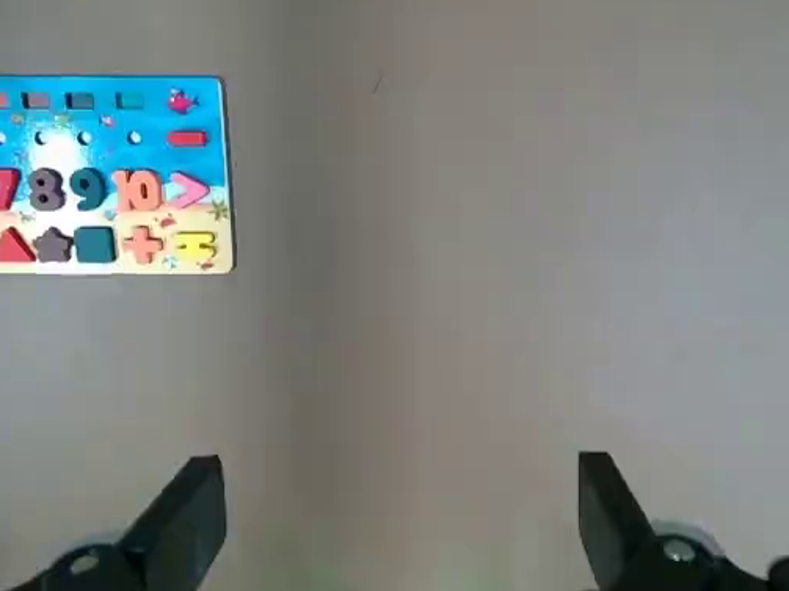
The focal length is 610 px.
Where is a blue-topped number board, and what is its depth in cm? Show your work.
Location: (69, 174)
Opposite edges: (84, 76), (84, 273)
Span in pixels = 273 - 76 = 197 px
Physical span ≈ 17.9 cm
Depth = focal length × physical span / span in pixels = 610 × 17.9 / 197 = 55.4 cm
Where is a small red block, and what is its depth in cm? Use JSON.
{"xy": [10, 250], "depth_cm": 55.9}
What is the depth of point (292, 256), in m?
0.565
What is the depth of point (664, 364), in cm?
58.4
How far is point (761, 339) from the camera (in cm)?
57.7
